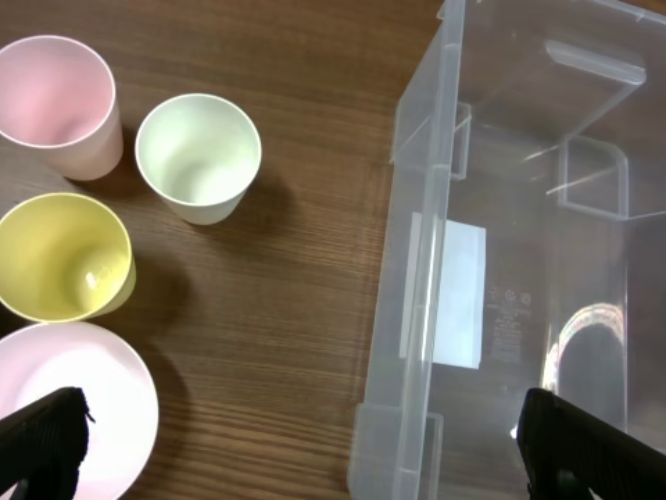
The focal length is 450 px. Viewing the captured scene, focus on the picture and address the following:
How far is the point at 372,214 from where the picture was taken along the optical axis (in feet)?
1.280

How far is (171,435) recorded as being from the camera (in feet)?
1.035

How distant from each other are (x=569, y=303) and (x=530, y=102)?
0.596 ft

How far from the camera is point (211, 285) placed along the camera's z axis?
1.130 feet

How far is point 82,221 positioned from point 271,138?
16.6 centimetres

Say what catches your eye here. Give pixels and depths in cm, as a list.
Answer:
- cups (49,103): 31.6 cm

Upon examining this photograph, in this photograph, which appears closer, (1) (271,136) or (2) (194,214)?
(2) (194,214)

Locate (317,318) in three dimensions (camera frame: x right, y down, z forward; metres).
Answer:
(-0.013, 0.055, 0.359)

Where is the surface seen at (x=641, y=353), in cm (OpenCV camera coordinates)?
(27.9, 9.4, 42.1)

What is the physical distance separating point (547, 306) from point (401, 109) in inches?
8.52

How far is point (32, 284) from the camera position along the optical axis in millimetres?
279

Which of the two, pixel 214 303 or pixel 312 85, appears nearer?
pixel 214 303

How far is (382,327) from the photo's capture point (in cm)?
33.5

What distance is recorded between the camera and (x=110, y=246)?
1.060 ft

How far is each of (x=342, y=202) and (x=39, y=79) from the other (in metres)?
0.239

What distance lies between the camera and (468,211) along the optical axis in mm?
409

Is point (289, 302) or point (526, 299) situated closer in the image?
point (289, 302)

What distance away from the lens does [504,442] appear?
1.228 feet
